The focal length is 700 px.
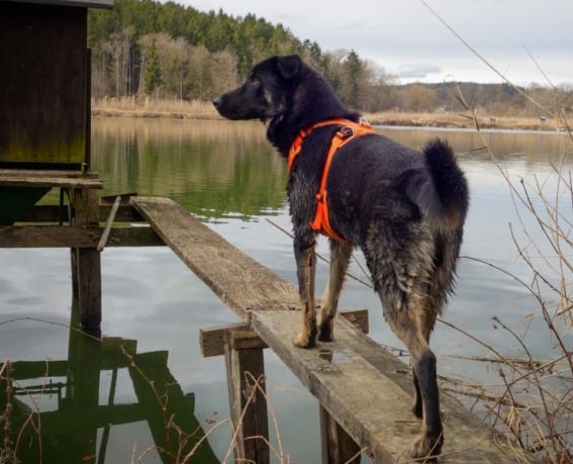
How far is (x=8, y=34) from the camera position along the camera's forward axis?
755 cm

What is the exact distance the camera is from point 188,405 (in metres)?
5.83

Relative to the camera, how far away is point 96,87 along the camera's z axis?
222 ft

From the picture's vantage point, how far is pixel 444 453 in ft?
8.25

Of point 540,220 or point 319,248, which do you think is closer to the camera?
point 540,220

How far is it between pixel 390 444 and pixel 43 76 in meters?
6.40

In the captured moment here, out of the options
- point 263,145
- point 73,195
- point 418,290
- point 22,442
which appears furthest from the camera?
point 263,145

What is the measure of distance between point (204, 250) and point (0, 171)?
2856mm

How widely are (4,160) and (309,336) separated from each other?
5352 mm

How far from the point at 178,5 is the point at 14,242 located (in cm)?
7681

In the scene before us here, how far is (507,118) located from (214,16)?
78417mm

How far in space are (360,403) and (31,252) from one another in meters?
8.69

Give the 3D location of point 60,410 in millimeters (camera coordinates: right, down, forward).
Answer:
(-1772, 1403, 5736)

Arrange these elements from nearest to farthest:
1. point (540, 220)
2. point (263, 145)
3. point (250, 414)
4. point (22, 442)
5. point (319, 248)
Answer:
point (540, 220) < point (250, 414) < point (22, 442) < point (319, 248) < point (263, 145)

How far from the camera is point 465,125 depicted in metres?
3.45

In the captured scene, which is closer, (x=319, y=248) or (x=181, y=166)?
(x=319, y=248)

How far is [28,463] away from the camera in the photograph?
15.4 ft

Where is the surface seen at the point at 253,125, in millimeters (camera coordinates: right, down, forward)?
(-1804, -5802, 38432)

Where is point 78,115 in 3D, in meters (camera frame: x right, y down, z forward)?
(-2.26, -1.27, 7.79)

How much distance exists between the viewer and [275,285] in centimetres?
477

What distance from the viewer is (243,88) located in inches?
143

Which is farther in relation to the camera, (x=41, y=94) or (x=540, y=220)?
(x=41, y=94)

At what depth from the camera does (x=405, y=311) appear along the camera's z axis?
2559 millimetres
